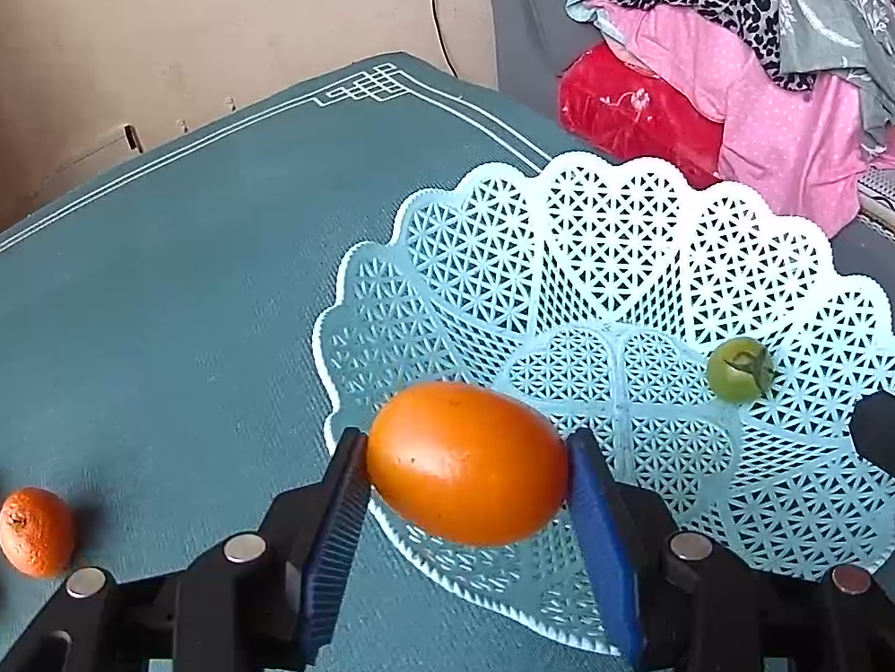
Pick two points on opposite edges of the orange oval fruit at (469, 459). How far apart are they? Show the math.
Actual span ~ 3.2 cm
Opposite edges: (441, 539), (494, 392)
Apparent span = sqrt((494 - 441)**2 + (539 - 392)**2) = 156 px
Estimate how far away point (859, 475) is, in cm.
14.3
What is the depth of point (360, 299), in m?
0.191
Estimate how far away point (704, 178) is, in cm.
117.2
